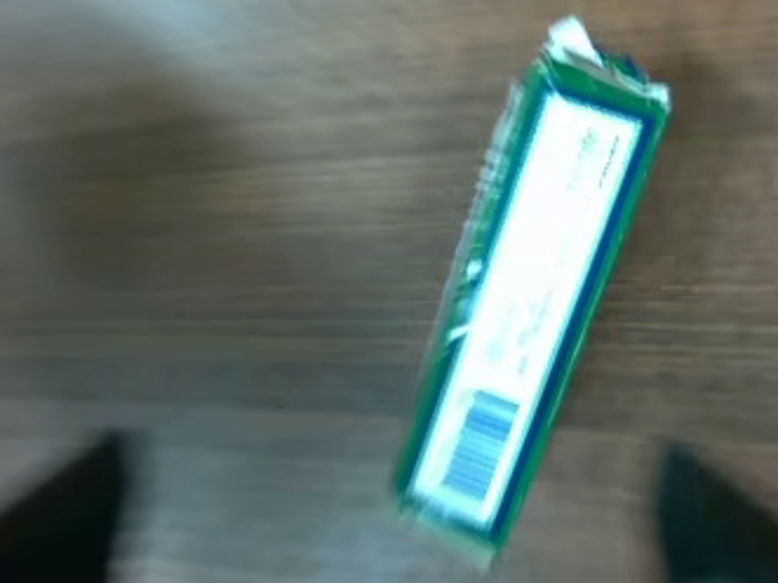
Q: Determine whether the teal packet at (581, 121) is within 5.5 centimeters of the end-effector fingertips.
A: Nope.
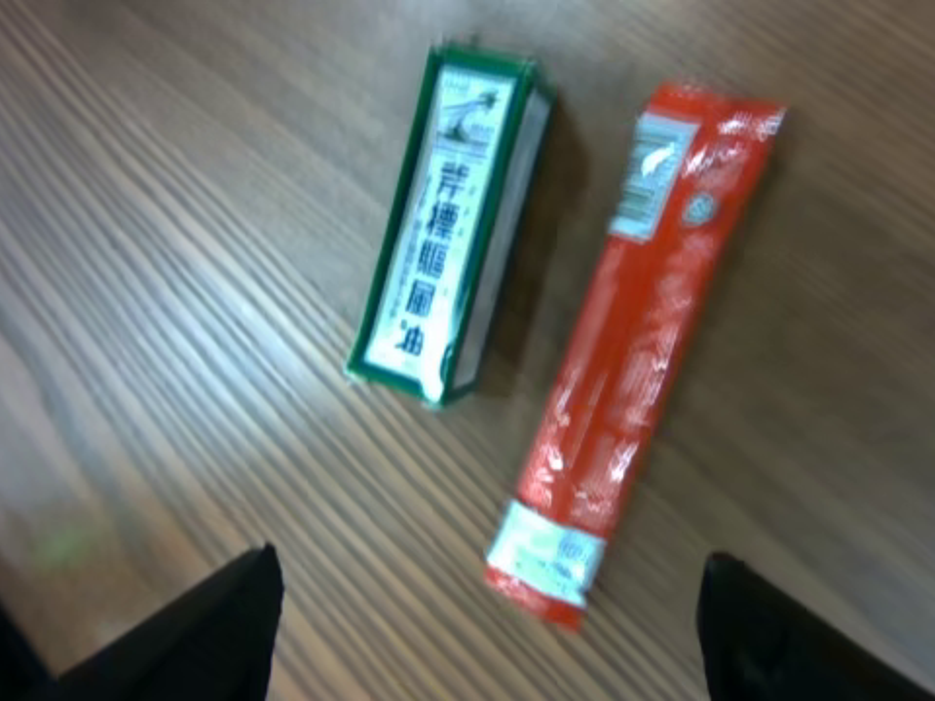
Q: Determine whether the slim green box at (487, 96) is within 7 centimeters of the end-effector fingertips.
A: Nope.
